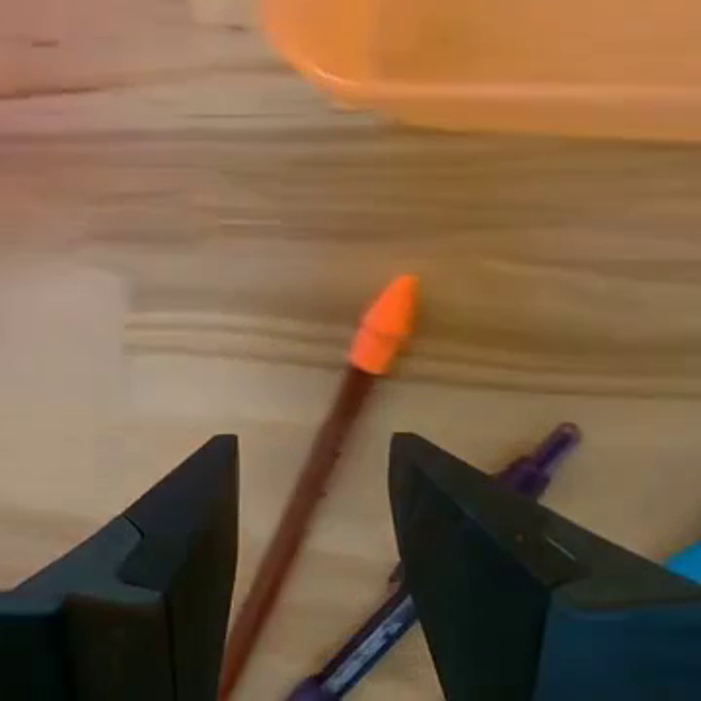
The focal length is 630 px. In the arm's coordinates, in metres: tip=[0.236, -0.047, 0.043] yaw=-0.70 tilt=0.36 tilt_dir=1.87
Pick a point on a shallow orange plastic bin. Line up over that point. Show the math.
Shallow orange plastic bin: at (561, 71)
Going straight down, the gripper lands at: (371, 386)
Gap right in the image ≈ 0.041 m
Gap up in the image ≈ 0.076 m
Image right, in the arm's axes = (cos(yaw), sin(yaw)) = (cos(-0.70), sin(-0.70)) = (0.765, -0.644)
Image up, in the arm's axes = (-sin(yaw), cos(yaw)) = (0.644, 0.765)
Move = gap right * image right + gap up * image up = 0.041 * (0.765, -0.644) + 0.076 * (0.644, 0.765) = (0.080, 0.032) m
New position = tip + move = (0.236, -0.047) + (0.080, 0.032) = (0.316, -0.015) m
Length of the move = sqrt(0.080^2 + 0.032^2) = 0.086 m
Lined up before the move (within 0.02 m)? 0.086 >= 0.02, so no
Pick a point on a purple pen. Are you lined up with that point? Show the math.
Purple pen: at (542, 458)
Going straight down, the gripper lands at: (371, 386)
Gap right in the image ≈ 0.042 m
Gap up in the image ≈ -0.016 m
Image right, in the arm's axes = (cos(yaw), sin(yaw)) = (cos(-0.70), sin(-0.70)) = (0.765, -0.644)
Image up, in the arm's axes = (-sin(yaw), cos(yaw)) = (0.644, 0.765)
Move = gap right * image right + gap up * image up = 0.042 * (0.765, -0.644) + (-0.016) * (0.644, 0.765) = (0.022, -0.039) m
New position = tip + move = (0.236, -0.047) + (0.022, -0.039) = (0.258, -0.086) m
Length of the move = sqrt(0.022^2 + (-0.039)^2) = 0.045 m
Lined up (within 0.02 m)? 0.045 >= 0.02, so no
